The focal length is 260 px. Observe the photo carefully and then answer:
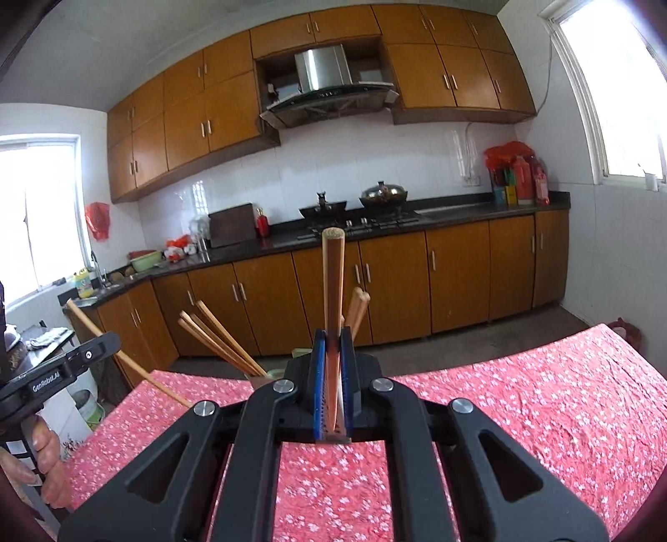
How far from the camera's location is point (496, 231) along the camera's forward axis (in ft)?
4.28

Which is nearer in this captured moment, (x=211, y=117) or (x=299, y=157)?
(x=211, y=117)

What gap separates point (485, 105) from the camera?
1260 millimetres

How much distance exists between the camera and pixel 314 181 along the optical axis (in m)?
1.87

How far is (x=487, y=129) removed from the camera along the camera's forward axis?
1614mm

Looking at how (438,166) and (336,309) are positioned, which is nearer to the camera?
(336,309)

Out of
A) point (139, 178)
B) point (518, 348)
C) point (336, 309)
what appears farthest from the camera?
point (139, 178)

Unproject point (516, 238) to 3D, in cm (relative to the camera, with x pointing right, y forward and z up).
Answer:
(114.2, 129.8, 20.4)

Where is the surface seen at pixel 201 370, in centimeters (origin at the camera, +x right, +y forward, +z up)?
(-95.6, 160.6, -72.5)

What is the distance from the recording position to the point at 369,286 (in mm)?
1467

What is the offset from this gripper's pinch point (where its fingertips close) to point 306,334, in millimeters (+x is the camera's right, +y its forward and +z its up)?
(-168, 1461, -362)

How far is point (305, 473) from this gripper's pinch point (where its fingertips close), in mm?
295

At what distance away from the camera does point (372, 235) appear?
4.538 feet

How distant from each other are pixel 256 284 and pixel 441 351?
3.941 ft

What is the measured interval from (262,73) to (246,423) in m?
2.08

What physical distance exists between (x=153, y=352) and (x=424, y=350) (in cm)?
187.8

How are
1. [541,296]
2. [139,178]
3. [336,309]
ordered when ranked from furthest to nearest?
[139,178]
[541,296]
[336,309]

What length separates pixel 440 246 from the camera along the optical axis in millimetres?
1367

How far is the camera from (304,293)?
4.950ft

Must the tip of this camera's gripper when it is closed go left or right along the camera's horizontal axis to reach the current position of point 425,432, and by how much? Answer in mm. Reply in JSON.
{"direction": "right", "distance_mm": 23}

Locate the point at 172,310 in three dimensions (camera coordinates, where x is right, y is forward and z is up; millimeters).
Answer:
(-1198, 1645, -294)

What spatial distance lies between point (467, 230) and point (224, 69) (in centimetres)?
197.8

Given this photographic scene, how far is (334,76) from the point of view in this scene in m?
1.36

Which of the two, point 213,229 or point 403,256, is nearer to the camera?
point 403,256

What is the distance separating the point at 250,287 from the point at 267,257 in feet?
0.74

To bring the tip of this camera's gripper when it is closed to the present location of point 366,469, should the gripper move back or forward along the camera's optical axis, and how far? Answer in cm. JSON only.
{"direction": "forward", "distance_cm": 14.7}

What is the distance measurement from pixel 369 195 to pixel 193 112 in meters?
1.43
